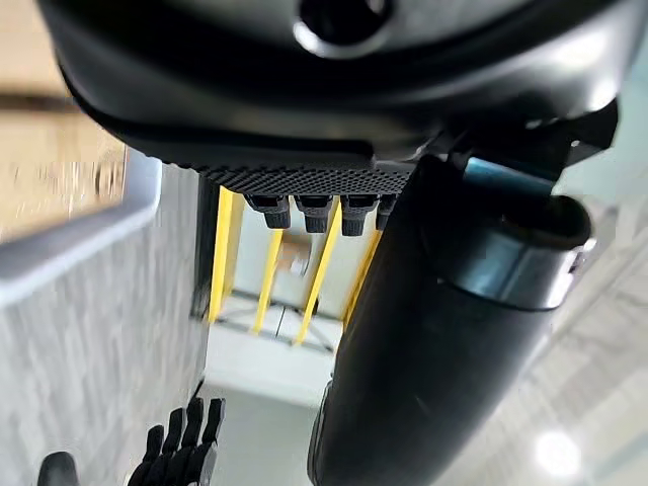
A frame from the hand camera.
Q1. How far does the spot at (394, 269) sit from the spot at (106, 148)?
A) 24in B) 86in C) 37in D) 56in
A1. A)

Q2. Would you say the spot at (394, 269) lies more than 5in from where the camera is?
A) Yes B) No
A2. B)

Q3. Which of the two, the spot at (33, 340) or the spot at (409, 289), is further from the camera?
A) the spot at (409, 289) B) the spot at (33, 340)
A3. B)

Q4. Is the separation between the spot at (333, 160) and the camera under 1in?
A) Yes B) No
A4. B)

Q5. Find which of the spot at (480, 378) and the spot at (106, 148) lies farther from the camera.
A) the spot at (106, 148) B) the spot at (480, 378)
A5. A)

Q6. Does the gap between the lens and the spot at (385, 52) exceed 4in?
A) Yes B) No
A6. B)

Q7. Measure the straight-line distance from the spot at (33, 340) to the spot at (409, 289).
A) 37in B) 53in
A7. B)

